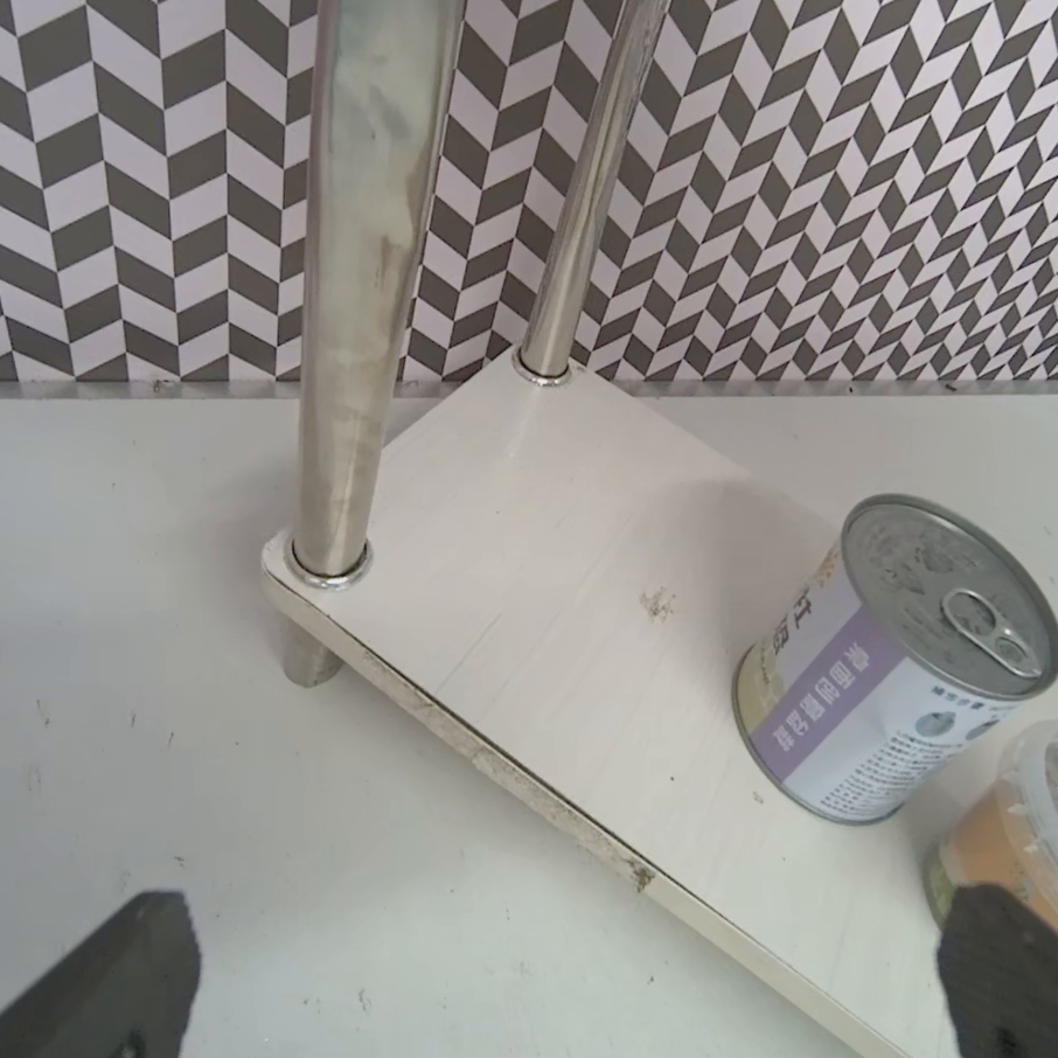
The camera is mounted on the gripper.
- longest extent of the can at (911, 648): 4 inches.
